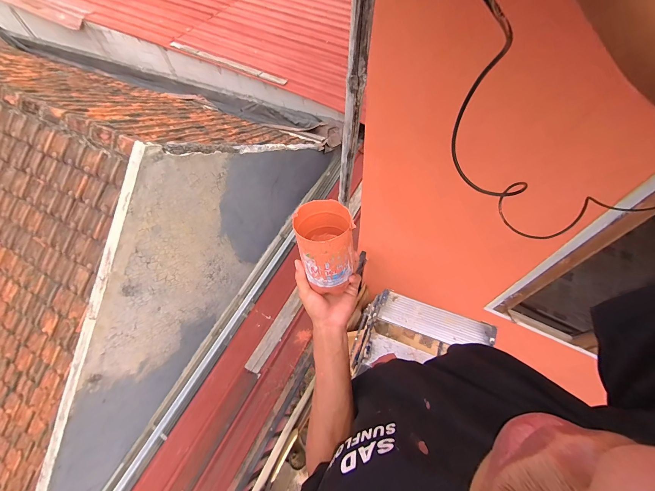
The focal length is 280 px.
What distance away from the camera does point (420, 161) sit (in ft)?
5.019

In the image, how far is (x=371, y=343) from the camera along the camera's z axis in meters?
0.695

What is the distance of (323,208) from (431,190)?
135.2 cm

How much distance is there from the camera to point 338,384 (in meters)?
0.444

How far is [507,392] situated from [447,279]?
1813 mm

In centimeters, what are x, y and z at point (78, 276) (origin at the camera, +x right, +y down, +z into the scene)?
(-188.5, 23.2, 213.4)

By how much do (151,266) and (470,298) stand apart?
7.797ft

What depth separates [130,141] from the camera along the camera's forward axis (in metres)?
1.916

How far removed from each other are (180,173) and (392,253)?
1697mm

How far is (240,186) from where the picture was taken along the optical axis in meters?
2.705

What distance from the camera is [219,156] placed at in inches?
93.64

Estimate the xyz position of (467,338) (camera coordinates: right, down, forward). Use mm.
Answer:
(344, 226, 686)

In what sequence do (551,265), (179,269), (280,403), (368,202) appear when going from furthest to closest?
(179,269)
(368,202)
(280,403)
(551,265)

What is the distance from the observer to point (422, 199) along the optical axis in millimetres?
1680

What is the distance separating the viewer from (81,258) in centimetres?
209.5

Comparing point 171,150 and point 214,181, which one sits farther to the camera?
point 214,181

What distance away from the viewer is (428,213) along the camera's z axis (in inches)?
68.08

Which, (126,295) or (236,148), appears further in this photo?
(236,148)

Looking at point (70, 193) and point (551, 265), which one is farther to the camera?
point (70, 193)

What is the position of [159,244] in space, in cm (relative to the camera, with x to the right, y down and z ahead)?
(-129.2, -0.7, 216.5)

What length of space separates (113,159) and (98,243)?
2.079ft

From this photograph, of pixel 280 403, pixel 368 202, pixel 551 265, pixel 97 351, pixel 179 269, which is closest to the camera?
pixel 551 265

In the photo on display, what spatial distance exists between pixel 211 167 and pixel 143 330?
151.6 cm
